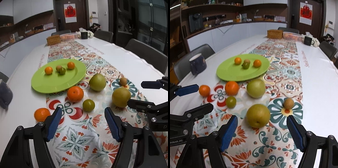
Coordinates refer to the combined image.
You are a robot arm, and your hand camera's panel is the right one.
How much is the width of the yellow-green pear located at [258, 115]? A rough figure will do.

approximately 47 millimetres

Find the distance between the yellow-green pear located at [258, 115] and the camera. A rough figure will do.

approximately 147 millimetres

